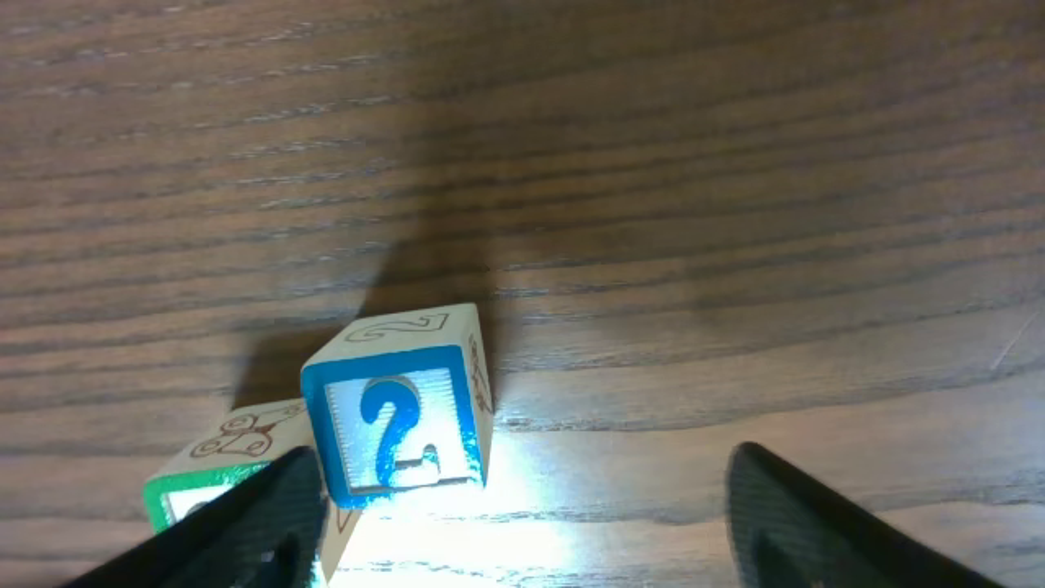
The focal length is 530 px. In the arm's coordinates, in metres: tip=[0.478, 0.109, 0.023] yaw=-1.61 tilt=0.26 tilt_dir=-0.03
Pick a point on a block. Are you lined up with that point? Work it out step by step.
Block: at (394, 381)
Spot straight below the gripper: (517, 415)
Gap right in the picture ≈ -0.022 m
Gap up in the picture ≈ 0.019 m
Picture right, in the arm's axes = (cos(yaw), sin(yaw)) = (cos(-1.61), sin(-1.61)) = (-0.039, -0.999)
Picture up, in the arm's axes = (-sin(yaw), cos(yaw)) = (0.999, -0.039)
Move = gap right × picture right + gap up × picture up = -0.022 × (-0.039, -0.999) + 0.019 × (0.999, -0.039) = (0.020, 0.021) m
New position = tip + move = (0.478, 0.109) + (0.020, 0.021) = (0.498, 0.130) m
Length of the move = √(0.020² + 0.021²) = 0.029 m
Lined up (within 0.02 m)? 0.029 ≥ 0.02, so no
